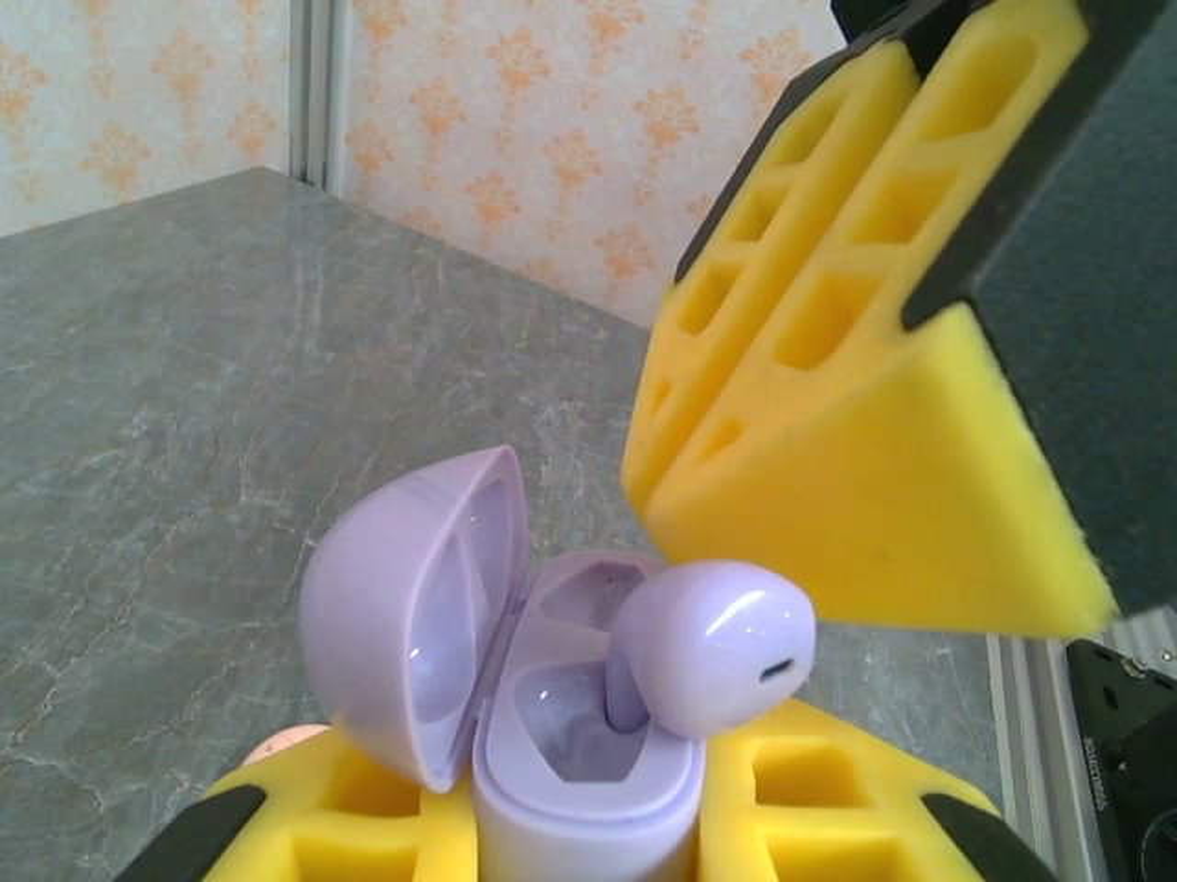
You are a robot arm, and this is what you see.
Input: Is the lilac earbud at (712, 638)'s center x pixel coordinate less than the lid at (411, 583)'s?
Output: no
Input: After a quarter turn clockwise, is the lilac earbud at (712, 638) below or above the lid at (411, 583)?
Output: below
